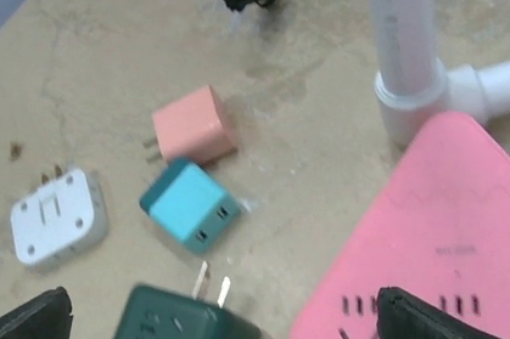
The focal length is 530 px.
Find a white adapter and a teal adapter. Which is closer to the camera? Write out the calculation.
White adapter: at (60, 219), depth ~ 35.8 cm
Teal adapter: at (191, 207), depth ~ 31.1 cm
Comparison: 31.1 < 35.8
Closer to the camera: teal adapter
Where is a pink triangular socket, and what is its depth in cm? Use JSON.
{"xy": [460, 207], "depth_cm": 23.8}
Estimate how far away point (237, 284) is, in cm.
30.9
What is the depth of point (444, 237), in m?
0.24
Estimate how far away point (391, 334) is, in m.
0.14
